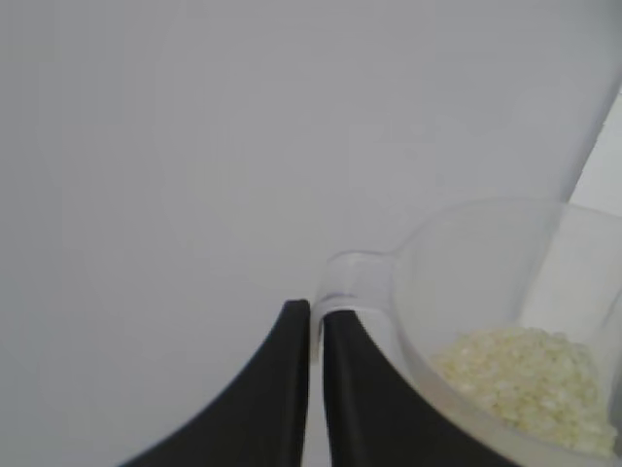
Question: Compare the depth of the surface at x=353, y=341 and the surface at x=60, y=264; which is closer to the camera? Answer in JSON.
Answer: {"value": "surface at x=353, y=341"}

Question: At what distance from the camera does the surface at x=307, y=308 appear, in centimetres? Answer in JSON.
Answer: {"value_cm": 11.5}

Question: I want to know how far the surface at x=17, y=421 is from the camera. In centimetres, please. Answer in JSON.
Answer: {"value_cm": 45.6}

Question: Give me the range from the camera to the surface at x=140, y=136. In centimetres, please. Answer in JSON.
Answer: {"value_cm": 47.0}

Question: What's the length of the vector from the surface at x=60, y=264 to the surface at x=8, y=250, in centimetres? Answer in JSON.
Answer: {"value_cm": 4.5}

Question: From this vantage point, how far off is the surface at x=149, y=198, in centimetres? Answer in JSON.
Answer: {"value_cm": 47.3}

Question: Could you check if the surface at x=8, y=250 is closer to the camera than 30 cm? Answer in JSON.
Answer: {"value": false}

